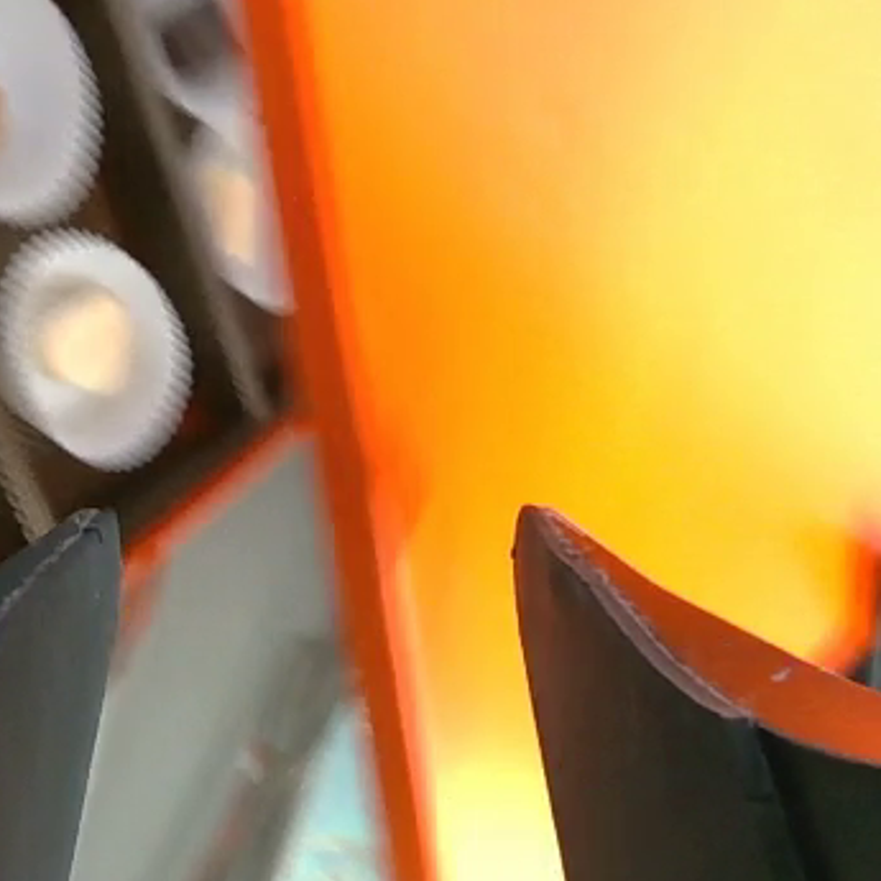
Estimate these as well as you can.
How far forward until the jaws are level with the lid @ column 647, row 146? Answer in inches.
3 in forward.
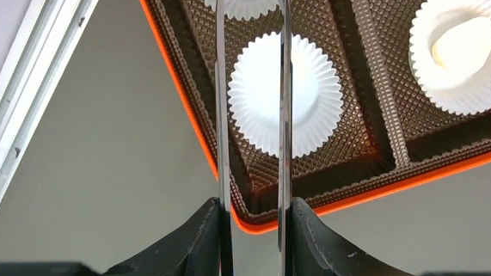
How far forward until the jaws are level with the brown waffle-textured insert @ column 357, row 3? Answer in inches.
4 in forward.
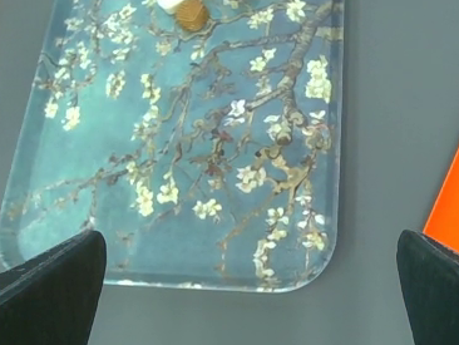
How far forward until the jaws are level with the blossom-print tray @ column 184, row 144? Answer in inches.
9 in forward.
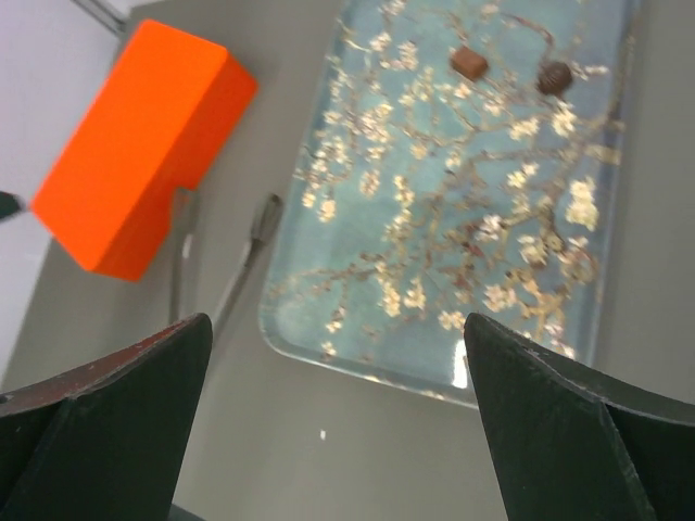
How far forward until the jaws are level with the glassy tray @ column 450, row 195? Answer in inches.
9 in forward.
